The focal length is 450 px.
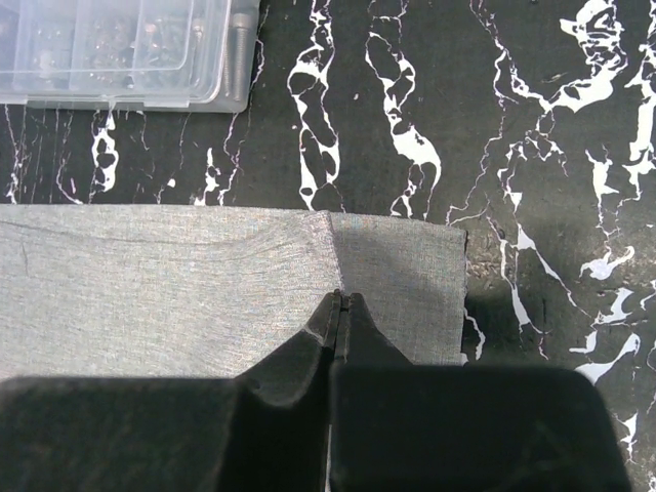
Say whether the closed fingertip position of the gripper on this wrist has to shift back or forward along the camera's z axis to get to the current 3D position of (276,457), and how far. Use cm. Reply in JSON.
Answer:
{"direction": "back", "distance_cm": 9.7}

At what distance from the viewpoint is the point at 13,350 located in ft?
1.148

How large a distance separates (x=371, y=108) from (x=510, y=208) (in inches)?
3.50

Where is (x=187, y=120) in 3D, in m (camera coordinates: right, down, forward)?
(-0.088, -0.079, 0.287)

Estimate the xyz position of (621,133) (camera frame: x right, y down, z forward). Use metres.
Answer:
(0.127, -0.049, 0.182)

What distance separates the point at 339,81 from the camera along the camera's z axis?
0.791 ft

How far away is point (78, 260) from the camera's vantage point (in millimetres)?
324

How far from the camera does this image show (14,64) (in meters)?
0.301

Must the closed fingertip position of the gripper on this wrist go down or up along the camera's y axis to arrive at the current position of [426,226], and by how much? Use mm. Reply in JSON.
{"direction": "up", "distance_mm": 29}

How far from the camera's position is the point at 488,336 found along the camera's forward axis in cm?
20.3

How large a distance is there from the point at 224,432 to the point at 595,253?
0.642ft

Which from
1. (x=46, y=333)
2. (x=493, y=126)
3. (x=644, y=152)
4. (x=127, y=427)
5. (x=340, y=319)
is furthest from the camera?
(x=46, y=333)

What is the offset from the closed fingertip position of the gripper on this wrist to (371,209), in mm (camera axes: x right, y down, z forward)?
(18, -38, 82)

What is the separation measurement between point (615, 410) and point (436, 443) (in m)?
0.198

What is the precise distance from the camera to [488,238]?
0.672 ft

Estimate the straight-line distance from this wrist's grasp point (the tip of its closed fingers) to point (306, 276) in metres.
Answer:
0.092

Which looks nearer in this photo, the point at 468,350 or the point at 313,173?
the point at 468,350

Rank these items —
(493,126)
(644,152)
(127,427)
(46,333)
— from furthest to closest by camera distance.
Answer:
(46,333) > (493,126) > (644,152) > (127,427)

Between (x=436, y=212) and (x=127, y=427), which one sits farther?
(x=436, y=212)

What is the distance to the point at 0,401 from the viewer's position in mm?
34

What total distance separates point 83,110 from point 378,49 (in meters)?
0.221

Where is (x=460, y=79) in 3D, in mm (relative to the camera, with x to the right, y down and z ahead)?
(65, -82, 213)

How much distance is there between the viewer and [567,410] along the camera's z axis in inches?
1.20

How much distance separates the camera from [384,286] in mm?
221

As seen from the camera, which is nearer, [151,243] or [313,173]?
[313,173]

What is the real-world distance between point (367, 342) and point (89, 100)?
0.838ft
